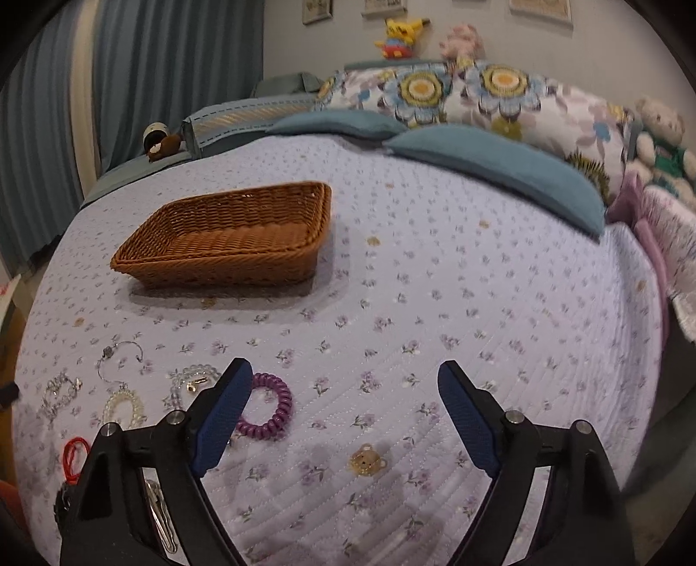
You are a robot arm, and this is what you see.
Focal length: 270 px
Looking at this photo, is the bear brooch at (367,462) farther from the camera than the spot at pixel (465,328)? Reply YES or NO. NO
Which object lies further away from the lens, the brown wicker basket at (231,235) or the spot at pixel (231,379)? brown wicker basket at (231,235)
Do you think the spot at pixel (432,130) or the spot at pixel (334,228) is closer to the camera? spot at pixel (334,228)
